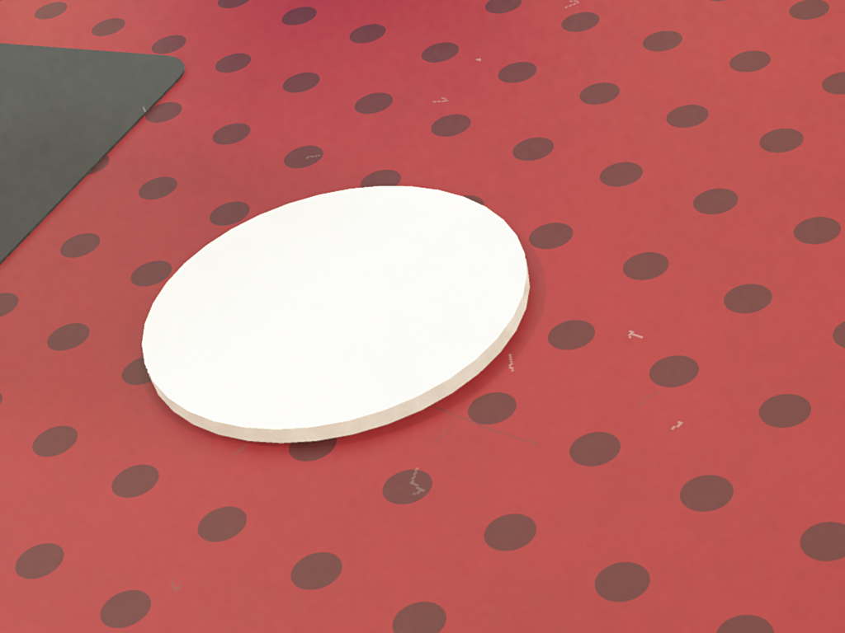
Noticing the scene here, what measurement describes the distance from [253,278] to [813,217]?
0.132 meters

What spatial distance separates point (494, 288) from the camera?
464mm

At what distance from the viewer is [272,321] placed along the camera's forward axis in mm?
472

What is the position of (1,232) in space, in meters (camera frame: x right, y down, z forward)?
(-0.110, -0.022, 0.535)

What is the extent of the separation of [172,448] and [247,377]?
2.4cm

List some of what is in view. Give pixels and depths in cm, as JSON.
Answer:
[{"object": "coaster", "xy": [336, 314], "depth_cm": 46.9}]

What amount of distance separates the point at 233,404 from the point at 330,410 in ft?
0.077

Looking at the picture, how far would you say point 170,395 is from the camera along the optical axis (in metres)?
0.458

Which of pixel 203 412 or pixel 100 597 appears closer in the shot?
pixel 100 597

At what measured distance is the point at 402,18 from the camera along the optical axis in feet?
1.918

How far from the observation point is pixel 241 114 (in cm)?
56.0

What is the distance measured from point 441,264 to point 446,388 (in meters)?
0.044

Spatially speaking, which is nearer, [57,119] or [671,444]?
[671,444]

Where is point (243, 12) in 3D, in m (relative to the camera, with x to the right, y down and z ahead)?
(-0.053, -0.091, 0.608)

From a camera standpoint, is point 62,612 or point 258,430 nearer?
point 62,612

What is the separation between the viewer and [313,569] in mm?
409

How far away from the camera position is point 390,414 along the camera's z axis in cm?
43.9

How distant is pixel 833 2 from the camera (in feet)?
1.778
